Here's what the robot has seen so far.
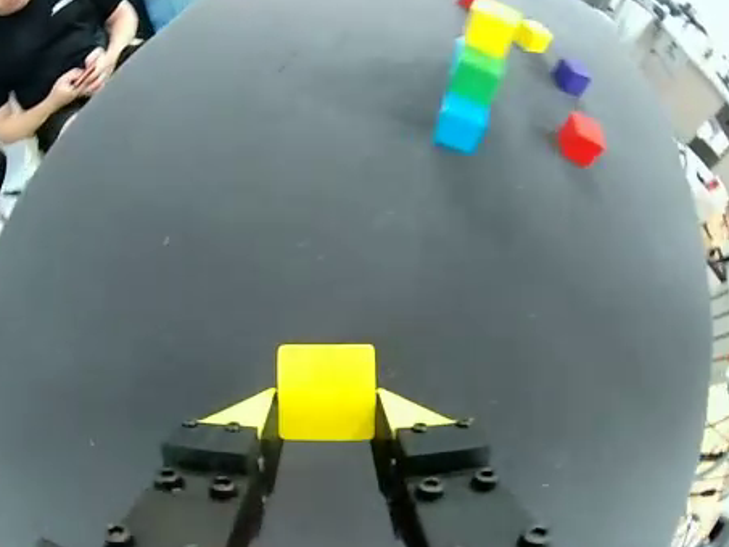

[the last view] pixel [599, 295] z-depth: 8.0 inches
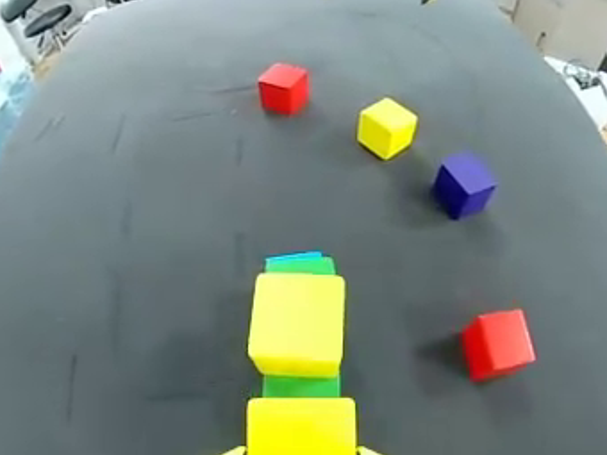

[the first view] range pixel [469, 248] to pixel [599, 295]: 4.4 inches
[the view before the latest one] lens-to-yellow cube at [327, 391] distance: 4.0 inches
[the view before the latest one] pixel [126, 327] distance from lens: 6.4 inches
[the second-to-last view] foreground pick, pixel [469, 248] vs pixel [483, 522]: Pixel [483, 522]
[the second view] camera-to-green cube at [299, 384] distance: 5.2 inches
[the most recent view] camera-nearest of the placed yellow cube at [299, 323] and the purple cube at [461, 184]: The placed yellow cube
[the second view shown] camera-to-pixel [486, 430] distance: 6.8 inches
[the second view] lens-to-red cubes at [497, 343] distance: 6.8 inches
